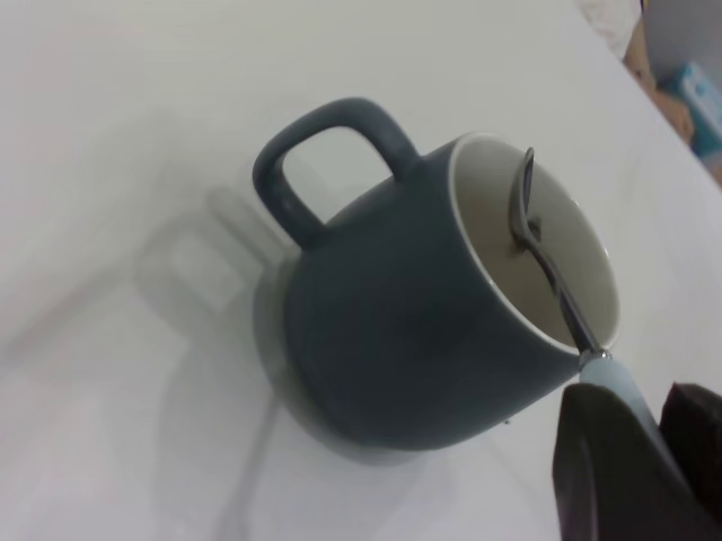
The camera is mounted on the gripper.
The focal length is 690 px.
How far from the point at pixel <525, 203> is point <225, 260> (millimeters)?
106

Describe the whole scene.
A dark mug with a pale interior stands on a white surface, casting a soft shadow. A metal utensil with a light-coloured handle reaches into it, with dark gripper fingers at the lower right. Some blurry objects are visible in the top right corner.

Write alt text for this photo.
A dark blue-grey mug with a metal utensil in it, seen from a wrist camera above a white surface.

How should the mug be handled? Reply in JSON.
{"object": "mug", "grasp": "by the handle or around the body", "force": "gentle but firm", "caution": "keep it upright and avoid knocking it"}

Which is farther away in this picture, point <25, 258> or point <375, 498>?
point <375, 498>

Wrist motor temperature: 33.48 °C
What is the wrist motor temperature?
The wrist motor temperature is 33.48 °C.

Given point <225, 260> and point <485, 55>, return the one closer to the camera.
point <225, 260>

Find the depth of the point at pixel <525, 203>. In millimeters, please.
231

